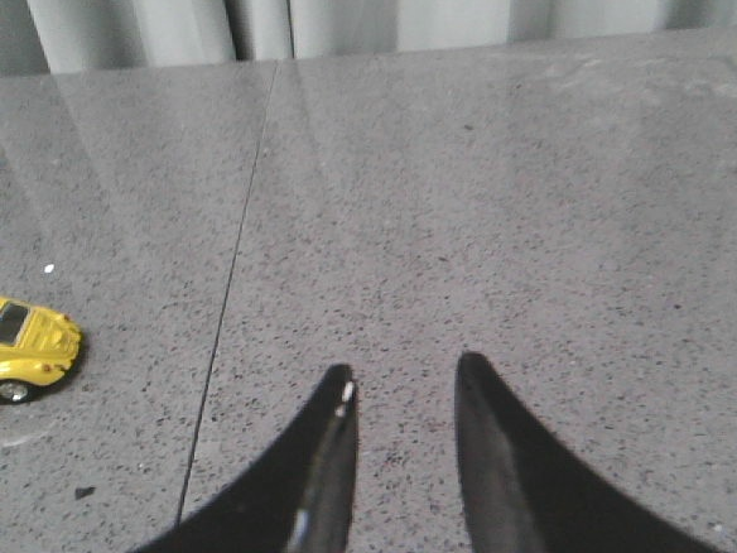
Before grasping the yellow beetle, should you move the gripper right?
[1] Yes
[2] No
[2]
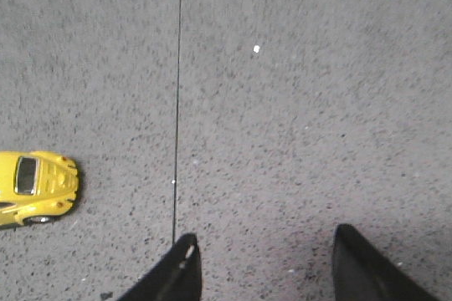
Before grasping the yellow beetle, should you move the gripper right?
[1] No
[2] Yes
[1]
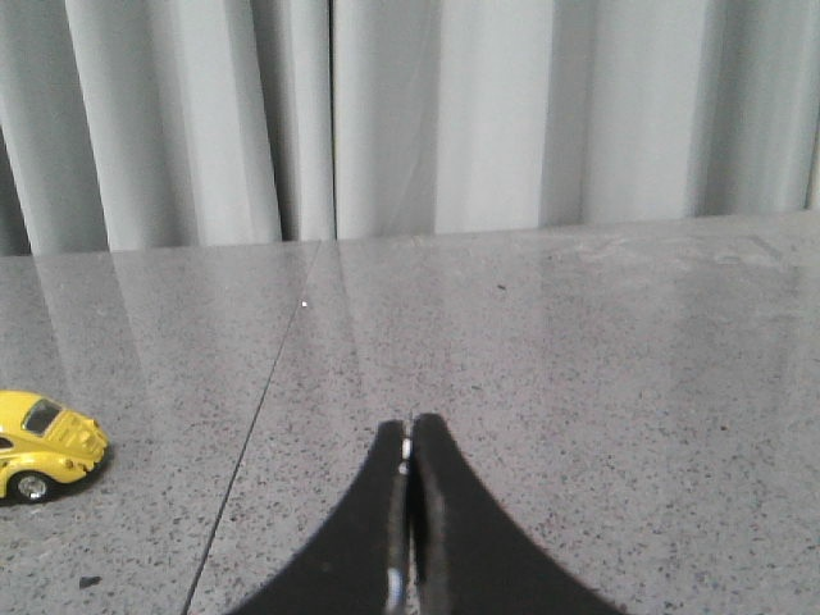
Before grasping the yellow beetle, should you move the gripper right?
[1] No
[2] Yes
[1]
